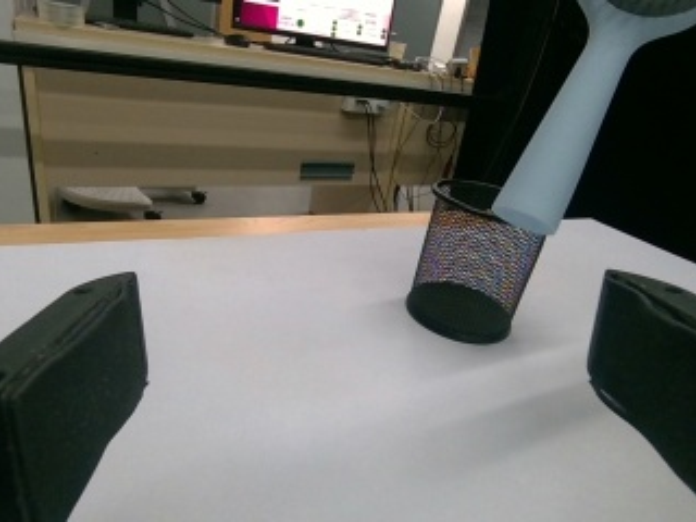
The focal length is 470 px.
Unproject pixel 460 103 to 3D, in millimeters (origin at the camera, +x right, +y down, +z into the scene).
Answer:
(318, -452, 1373)

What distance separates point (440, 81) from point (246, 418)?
1.55 metres

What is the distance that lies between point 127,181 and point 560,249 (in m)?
1.22

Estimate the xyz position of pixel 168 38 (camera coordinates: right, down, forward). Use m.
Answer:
(-0.495, -0.615, 1.265)

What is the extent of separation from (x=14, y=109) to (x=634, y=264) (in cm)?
134.1

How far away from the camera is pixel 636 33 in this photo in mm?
234

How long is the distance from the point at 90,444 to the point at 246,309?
0.27 metres

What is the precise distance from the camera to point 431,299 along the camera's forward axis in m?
0.35

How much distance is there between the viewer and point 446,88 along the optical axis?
1602 millimetres

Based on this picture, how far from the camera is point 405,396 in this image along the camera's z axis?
0.28 meters

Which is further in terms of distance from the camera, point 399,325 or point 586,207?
point 586,207

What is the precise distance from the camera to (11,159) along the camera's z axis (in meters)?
1.16

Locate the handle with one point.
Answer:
(573, 120)

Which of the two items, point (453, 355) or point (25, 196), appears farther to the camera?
point (25, 196)

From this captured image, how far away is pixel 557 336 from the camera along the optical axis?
383 millimetres

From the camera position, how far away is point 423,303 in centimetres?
36.0

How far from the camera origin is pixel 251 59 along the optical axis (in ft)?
4.42

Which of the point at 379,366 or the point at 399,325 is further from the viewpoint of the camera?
the point at 399,325
